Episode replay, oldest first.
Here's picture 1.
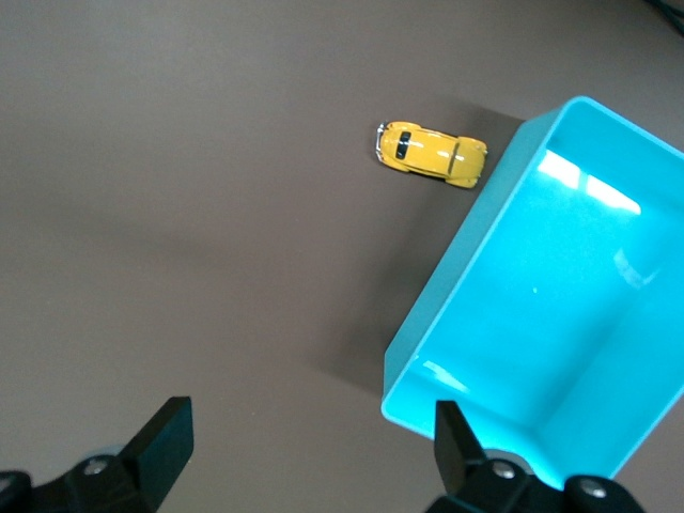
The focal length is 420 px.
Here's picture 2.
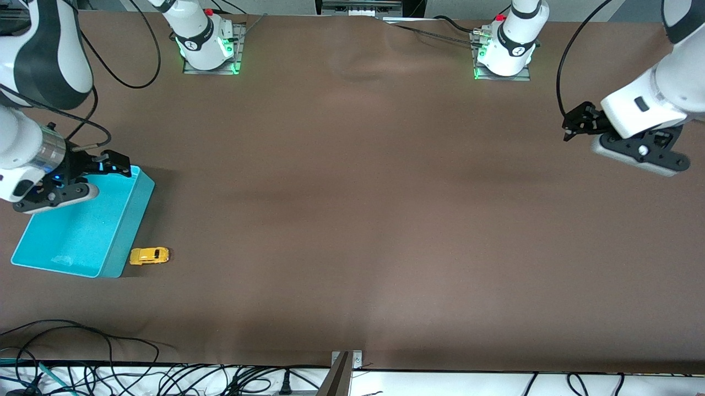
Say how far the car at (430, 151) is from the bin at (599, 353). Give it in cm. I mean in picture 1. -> about 31.2 cm
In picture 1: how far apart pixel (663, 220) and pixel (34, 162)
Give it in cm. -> about 66.6 cm
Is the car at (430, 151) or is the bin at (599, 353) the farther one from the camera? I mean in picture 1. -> the bin
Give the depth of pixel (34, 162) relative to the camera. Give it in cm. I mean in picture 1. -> about 42.5 cm
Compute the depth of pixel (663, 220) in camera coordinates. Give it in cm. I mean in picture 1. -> about 43.9 cm
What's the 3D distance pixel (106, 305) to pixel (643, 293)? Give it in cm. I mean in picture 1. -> about 60.2 cm
